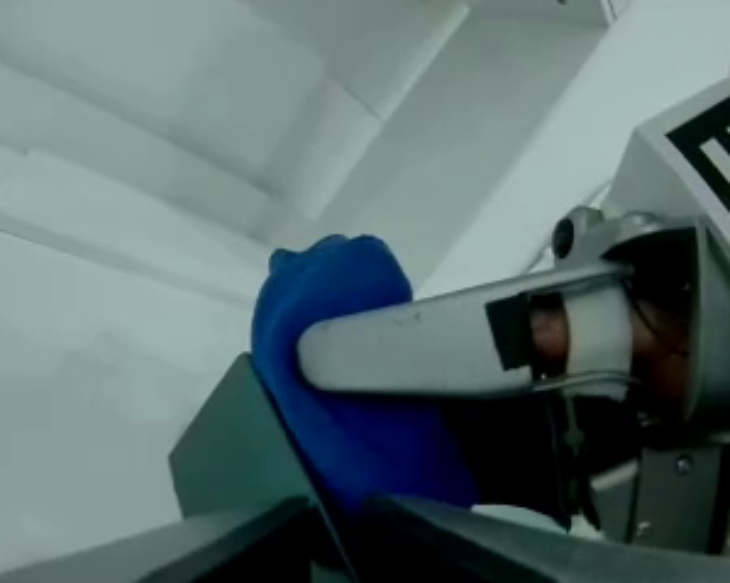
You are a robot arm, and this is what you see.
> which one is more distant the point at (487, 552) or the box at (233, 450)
box at (233, 450)
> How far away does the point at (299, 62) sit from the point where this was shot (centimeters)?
45.1
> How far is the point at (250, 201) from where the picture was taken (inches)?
19.9
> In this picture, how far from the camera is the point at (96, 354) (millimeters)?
186
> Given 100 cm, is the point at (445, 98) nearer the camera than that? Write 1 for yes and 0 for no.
1
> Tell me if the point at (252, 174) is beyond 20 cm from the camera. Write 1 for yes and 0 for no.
1
